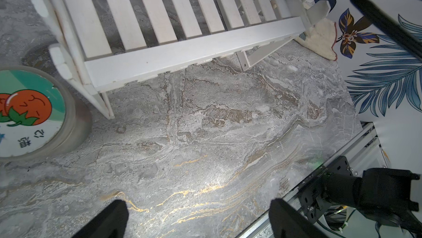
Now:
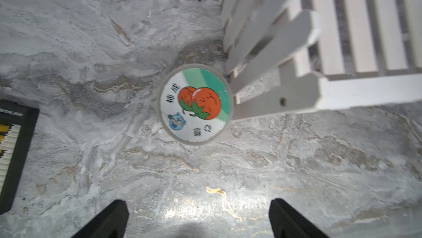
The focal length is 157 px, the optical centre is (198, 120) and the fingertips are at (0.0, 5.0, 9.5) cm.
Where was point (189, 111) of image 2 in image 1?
[7, 122]
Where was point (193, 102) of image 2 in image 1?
[10, 111]
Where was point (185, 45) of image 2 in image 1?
[29, 49]
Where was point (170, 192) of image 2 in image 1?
[52, 221]
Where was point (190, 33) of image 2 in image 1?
[32, 36]
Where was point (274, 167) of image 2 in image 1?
[168, 148]
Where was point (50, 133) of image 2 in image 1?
out of view
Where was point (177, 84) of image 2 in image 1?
out of view
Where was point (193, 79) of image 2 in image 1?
[2, 84]
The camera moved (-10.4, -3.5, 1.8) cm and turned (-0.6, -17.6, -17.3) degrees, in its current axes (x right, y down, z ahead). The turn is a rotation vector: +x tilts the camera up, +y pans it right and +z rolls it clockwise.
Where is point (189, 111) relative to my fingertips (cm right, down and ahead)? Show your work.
Match in image 1: (7, 122)
Lens distortion: small
Corrected for the turn = (7, 122) rotated by (0.6, 17.6, 17.3) degrees = (101, 83)
Shift in x = 101 - 189 = -88 px
Pixels from centre = 101 - 198 = -97 px
Depth = (focal length * move right - pixels from centre * move ahead) / shift = (157 * (-10.4) - (-97) * 1.8) / (-88) = (-1632.8 - (-174.6)) / (-88) = -1458.2 / (-88) = 16.6 cm
Right of the camera = (x - centre x) * depth / focal length = (189 - 198) * 16.6 / 157 = -1.0 cm
Down from the camera = (y - centre y) * depth / focal length = (111 - 120) * 16.6 / 157 = -1.0 cm
Offset = (right, down, depth) - fingertips = (-1.0, -1.0, 16.6) - (0.0, 5.0, 9.5) = (-1.0, -6.0, 7.1) cm
If I closed now, would that point be between the fingertips? no
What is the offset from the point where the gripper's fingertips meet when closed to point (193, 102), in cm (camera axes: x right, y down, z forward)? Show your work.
Match in image 1: (10, 111)
Lens distortion: small
Corrected for the turn = (10, 111) rotated by (0.6, 17.6, 17.3) degrees = (105, 75)
Shift in x = 105 - 193 = -88 px
Pixels from centre = 105 - 198 = -93 px
Depth = (focal length * move right - pixels from centre * move ahead) / shift = (157 * (-10.4) - (-93) * 1.8) / (-88) = (-1632.8 - (-167.4)) / (-88) = -1465.4 / (-88) = 16.7 cm
Right of the camera ~ -0.6 cm
Down from the camera ~ -1.7 cm
Offset = (right, down, depth) - fingertips = (-0.6, -1.7, 16.7) - (0.0, 5.0, 9.5) = (-0.6, -6.7, 7.2) cm
If I closed now, would that point be between the fingertips? no
